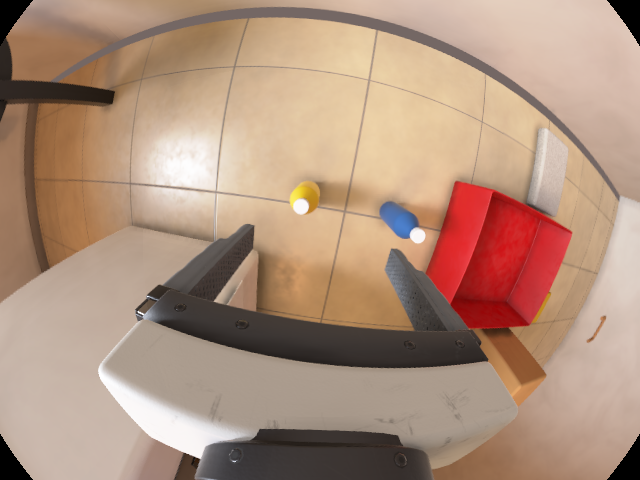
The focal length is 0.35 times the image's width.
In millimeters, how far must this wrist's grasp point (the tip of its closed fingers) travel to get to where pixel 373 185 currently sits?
505

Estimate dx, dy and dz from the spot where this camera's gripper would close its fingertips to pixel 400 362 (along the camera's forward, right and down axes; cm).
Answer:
(-14.6, 2.4, 3.1)

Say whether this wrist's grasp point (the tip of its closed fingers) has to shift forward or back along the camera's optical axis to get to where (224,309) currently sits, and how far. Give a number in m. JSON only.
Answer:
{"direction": "back", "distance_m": 0.136}

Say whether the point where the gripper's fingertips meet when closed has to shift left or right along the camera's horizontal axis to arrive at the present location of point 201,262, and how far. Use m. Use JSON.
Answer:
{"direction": "left", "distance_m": 0.071}

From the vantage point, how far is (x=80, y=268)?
368mm

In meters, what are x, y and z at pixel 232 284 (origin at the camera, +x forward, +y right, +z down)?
(0.516, -0.214, 0.109)

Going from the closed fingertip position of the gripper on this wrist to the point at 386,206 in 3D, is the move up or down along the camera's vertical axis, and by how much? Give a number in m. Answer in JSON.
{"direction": "up", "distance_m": 0.105}

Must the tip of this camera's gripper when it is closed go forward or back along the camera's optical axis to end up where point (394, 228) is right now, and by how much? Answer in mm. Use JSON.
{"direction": "forward", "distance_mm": 326}

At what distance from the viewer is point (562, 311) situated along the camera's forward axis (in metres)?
0.875

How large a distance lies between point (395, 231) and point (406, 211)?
58 mm

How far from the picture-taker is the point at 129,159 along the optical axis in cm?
61.7

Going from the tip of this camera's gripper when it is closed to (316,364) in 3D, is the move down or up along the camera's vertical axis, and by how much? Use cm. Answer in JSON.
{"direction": "down", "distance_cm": 2.8}

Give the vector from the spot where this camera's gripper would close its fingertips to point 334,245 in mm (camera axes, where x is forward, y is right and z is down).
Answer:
(515, 45, 10)

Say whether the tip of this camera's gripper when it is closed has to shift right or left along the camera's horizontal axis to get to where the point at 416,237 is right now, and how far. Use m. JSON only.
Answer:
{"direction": "right", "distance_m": 0.207}

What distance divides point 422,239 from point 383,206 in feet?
0.723

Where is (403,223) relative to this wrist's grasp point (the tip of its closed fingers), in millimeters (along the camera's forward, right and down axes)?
(297, 195, -47)

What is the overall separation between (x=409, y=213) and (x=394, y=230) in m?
0.057

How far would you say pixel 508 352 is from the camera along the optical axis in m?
0.532

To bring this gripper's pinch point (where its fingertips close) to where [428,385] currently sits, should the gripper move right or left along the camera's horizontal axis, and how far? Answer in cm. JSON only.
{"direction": "right", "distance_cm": 3.1}

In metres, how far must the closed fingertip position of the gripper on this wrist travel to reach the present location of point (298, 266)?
0.554
